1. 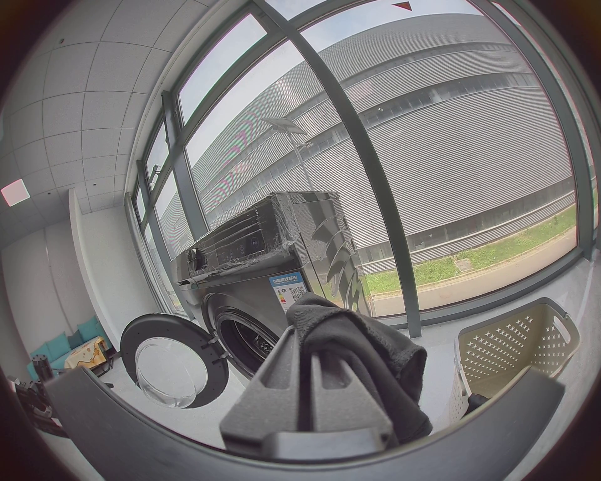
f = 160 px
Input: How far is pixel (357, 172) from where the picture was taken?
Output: 28.7 inches
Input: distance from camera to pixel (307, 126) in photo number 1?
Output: 30.1 inches
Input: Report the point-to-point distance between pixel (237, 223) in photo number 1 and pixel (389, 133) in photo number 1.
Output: 30.1 inches
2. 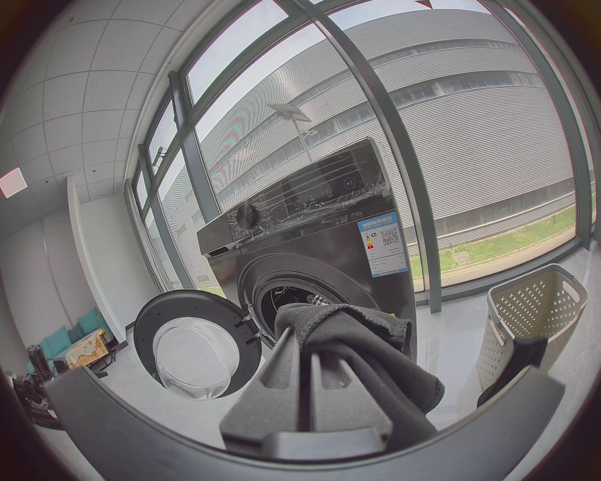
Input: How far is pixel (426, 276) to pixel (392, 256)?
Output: 27.7 inches
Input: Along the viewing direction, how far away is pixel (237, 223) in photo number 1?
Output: 11.2 inches
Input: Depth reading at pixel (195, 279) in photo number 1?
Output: 16.4 inches
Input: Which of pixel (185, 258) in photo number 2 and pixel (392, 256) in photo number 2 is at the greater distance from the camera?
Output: Pixel (185, 258) in photo number 2
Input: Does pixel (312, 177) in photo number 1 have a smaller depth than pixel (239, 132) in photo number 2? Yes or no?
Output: Yes
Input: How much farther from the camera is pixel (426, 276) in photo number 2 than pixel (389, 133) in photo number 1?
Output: 4.5 inches
